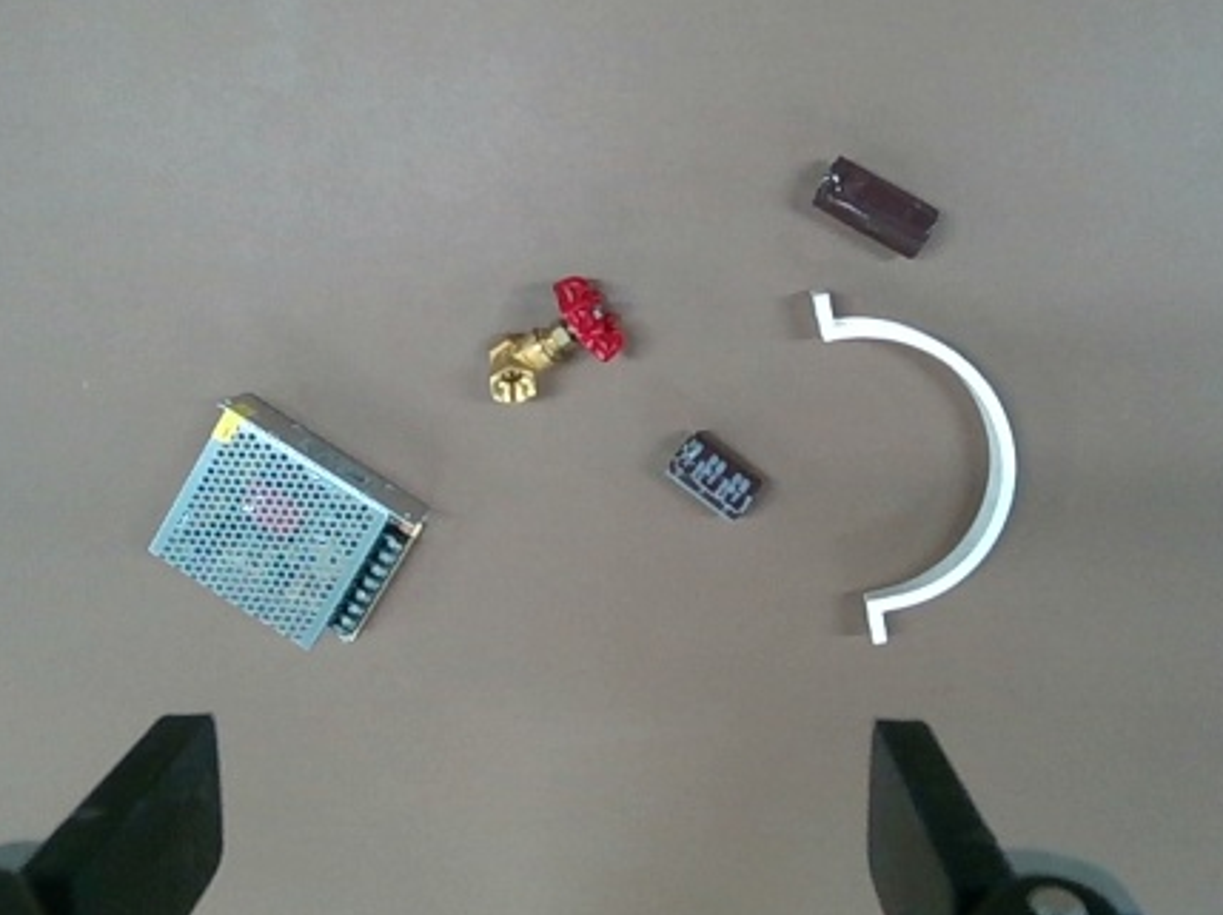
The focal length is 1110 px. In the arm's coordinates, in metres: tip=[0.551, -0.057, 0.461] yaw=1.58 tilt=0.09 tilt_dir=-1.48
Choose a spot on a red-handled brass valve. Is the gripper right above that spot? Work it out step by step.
Red-handled brass valve: pixel (588, 323)
Spot straight below the gripper: (668, 393)
Offset right in the image ~ -0.040 m
Offset up in the image ~ 0.043 m
Image right, in the arm's axes = (cos(yaw), sin(yaw)) = (cos(1.58), sin(1.58)) = (-0.009, 1.000)
Image up, in the arm's axes = (-sin(yaw), cos(yaw)) = (-1.000, -0.009)
Move = offset right * image right + offset up * image up = -0.040 * (-0.009, 1.000) + 0.043 * (-1.000, -0.009) = (-0.043, -0.040) m
New position = tip + move = (0.551, -0.057) + (-0.043, -0.040) = (0.508, -0.097) m
Length of the move = sqrt((-0.043)**2 + (-0.040)**2) = 0.059 m
Lined up (within 0.02 m)? 0.059 >= 0.02, so no
